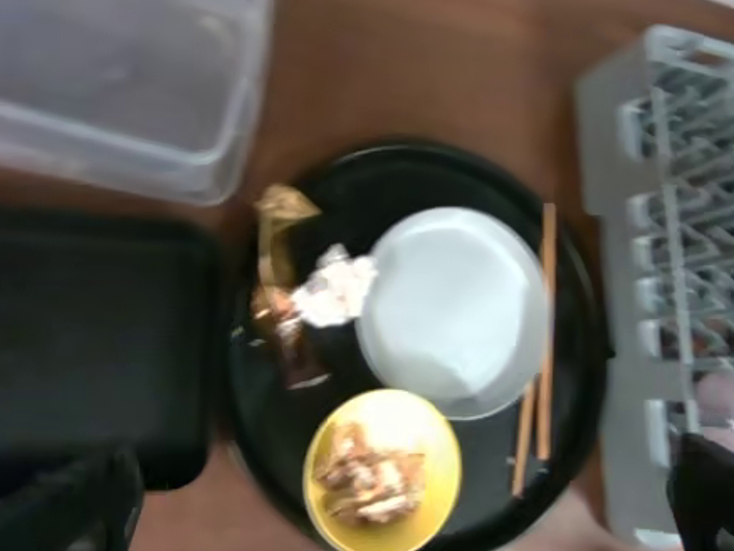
Q: Guess how far point 408,281 is from the lens. Give it in centimeters. Tell me briefly.
A: Roughly 48.7 cm from the viewpoint.
Q: Guess how far point 613,267 is from the lens. Give it in centimeters. Tell me briefly.
A: Roughly 52.4 cm from the viewpoint.
Q: Guess how far point 538,165 is from the lens. Give it in centimeters. Tell me briefly.
A: Roughly 55.9 cm from the viewpoint.
Q: Guess how far point 19,331 is from the lens. Give it in centimeters. Tell me briefly.
A: Roughly 39.9 cm from the viewpoint.
Q: Guess how far point 676,353 is from the lens. Give it in centimeters. Tell me briefly.
A: Roughly 45.9 cm from the viewpoint.
Q: Guess how far point 271,22 is from the lens. Give it in centimeters. Tell me briefly.
A: Roughly 50.0 cm from the viewpoint.
Q: From this vantage point, how far off is point 637,99, in centimeters? Tell me briefly.
A: 51.0 cm or so.
